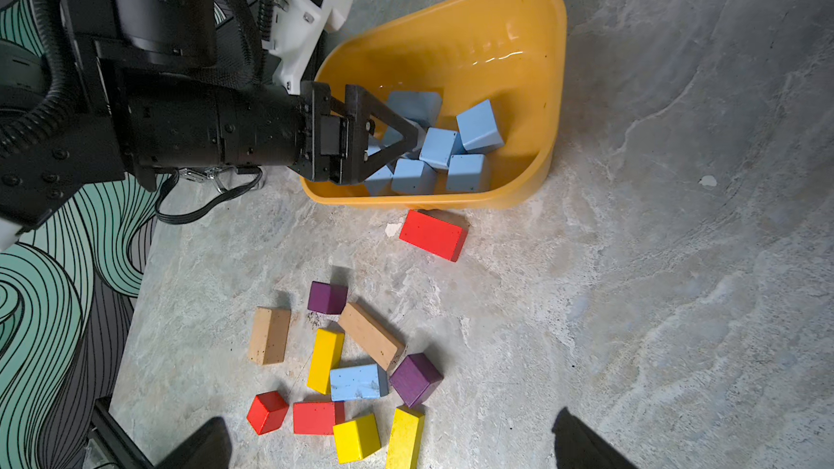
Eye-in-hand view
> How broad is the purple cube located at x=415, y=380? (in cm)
3.7
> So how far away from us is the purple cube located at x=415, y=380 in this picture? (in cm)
27.5
